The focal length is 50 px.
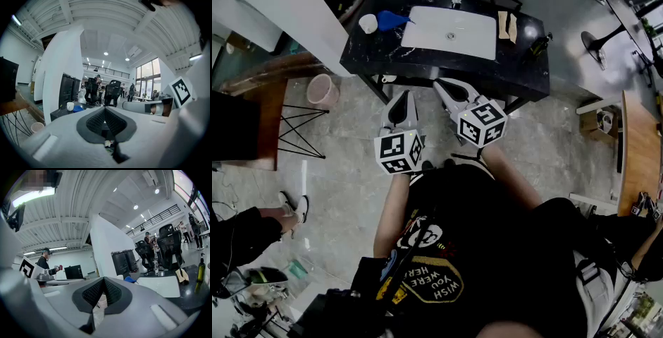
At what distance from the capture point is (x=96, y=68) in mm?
6527

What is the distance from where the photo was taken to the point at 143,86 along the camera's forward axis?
4.656 m

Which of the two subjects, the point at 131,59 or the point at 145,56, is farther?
the point at 131,59

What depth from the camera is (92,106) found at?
733mm

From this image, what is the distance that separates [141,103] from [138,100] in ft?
21.038

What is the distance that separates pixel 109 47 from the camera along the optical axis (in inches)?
187.31

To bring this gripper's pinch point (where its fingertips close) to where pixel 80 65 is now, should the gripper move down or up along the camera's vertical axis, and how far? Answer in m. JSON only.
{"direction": "up", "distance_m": 1.347}

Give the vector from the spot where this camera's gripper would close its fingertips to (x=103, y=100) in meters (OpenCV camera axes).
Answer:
(-0.031, 0.224, 0.646)

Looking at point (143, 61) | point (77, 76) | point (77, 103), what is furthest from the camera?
point (143, 61)

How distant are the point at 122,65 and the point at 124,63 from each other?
0.499 m

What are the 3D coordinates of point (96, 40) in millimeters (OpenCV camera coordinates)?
(-888, -4384, 4127)

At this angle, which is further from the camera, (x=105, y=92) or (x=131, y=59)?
(x=131, y=59)

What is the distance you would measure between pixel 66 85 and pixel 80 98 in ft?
5.619

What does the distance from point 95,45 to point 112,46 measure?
1.927m

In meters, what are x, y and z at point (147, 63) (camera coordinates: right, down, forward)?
(4.871, -2.230, 4.485)

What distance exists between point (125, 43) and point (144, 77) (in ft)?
13.526

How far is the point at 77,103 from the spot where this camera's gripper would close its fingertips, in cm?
79.7

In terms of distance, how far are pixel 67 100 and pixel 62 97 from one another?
0.870ft

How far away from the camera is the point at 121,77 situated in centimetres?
645.9

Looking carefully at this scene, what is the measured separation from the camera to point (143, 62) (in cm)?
488.4

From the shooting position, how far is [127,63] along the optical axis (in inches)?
247.69

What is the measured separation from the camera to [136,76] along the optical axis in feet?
19.491

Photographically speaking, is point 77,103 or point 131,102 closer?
point 131,102

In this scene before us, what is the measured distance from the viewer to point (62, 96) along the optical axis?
100.8 cm

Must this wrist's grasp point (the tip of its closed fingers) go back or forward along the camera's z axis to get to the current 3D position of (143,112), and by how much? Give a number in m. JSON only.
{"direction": "back", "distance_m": 0.022}

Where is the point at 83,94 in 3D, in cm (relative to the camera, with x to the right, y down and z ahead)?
(-170.5, 90.9, 364.2)

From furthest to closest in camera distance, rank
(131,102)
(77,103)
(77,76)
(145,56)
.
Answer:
(145,56), (77,76), (77,103), (131,102)
